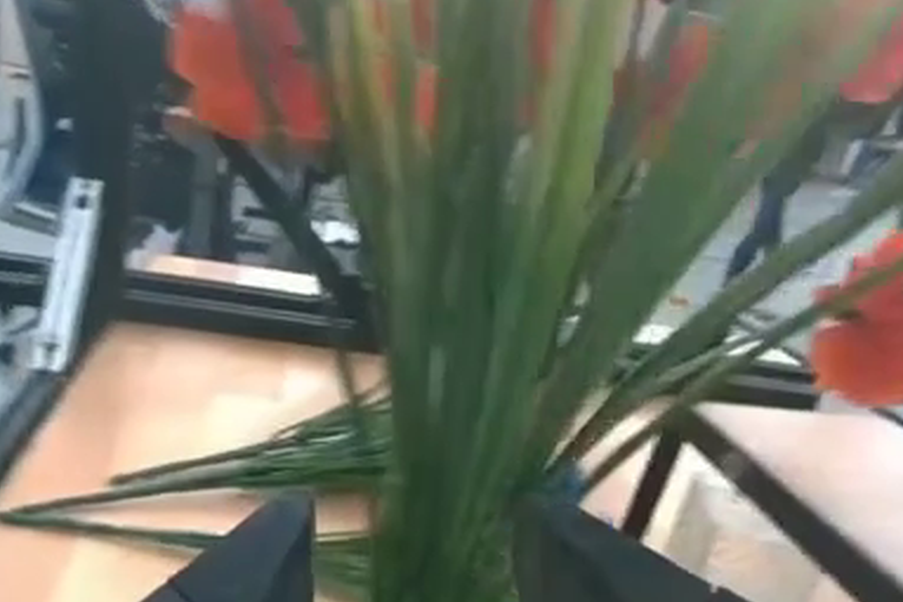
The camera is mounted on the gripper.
Along the gripper's own axes, the green stems near x=456, y=324 is offset from the fingertips by 0.4 centimetres to the right, 2.9 centimetres up and 0.0 centimetres back.
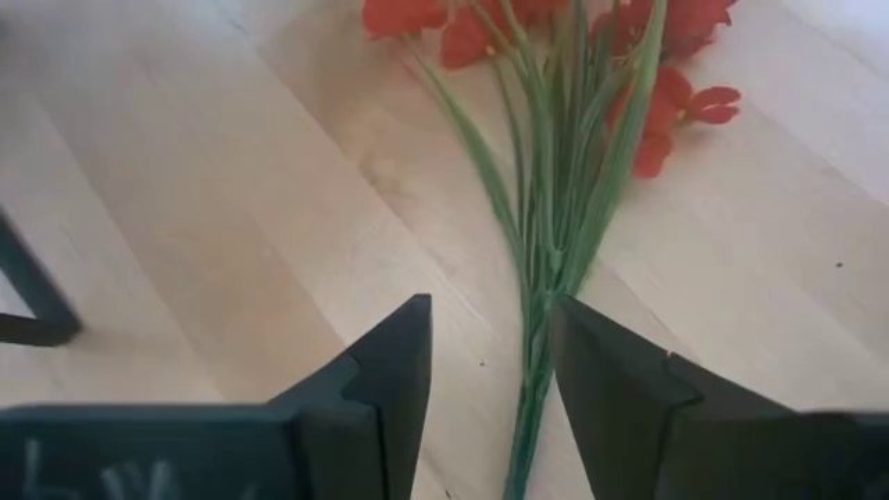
Along the gripper's own axes, the stems near x=532, y=403 is offset from the fingertips by 2.1 centimetres to the right, 5.2 centimetres down and 3.5 centimetres forward.
